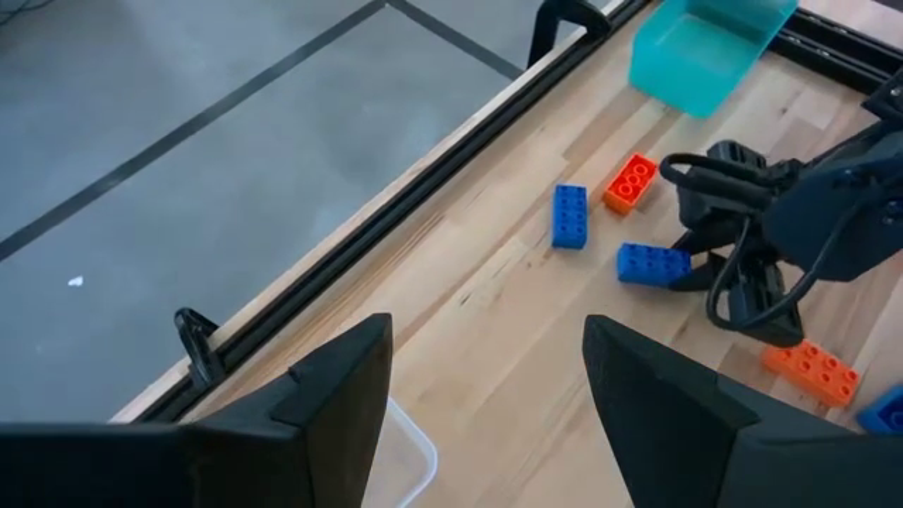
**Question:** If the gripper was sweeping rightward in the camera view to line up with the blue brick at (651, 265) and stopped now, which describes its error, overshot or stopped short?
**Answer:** Stopped short

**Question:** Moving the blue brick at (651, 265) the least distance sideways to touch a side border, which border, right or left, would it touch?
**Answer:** Right

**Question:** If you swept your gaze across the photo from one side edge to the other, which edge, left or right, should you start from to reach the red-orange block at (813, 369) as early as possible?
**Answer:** Right

